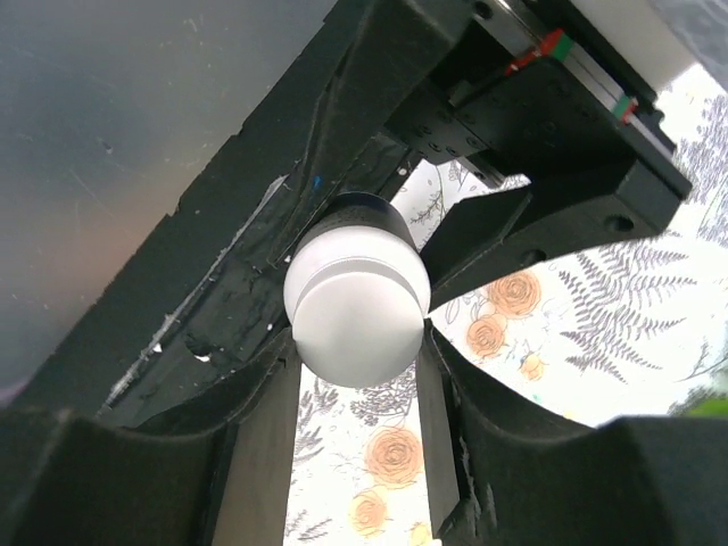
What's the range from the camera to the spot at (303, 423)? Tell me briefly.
12.2 inches.

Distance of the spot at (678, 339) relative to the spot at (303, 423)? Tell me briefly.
About 11.0 inches apart.

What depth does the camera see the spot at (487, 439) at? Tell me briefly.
Roughly 3.5 inches from the viewpoint.

